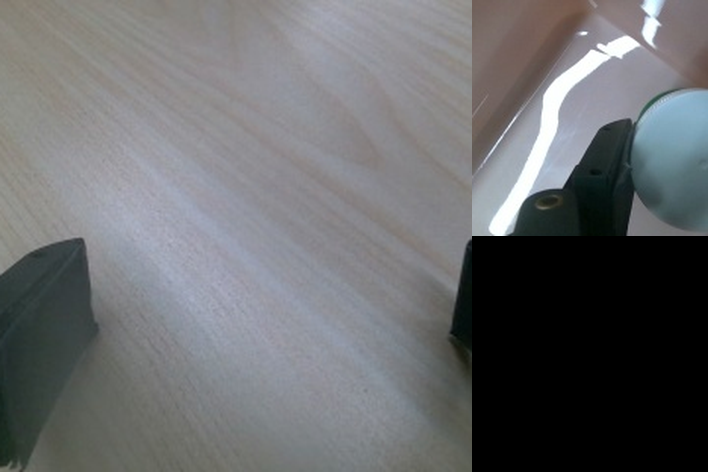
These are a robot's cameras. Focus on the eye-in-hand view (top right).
| depth at the round white cap @ (701, 159) | 85 mm. |
| the pink box floor @ (574, 94) depth estimate | 181 mm. |
| depth at the surface at (546, 82) | 183 mm. |
| viewer distance to the surface at (557, 126) | 183 mm. |
| the surface at (577, 9) z distance from camera | 178 mm. |
| Euclidean the pink box floor @ (574, 94)–the round white cap @ (701, 159) | 106 mm. |
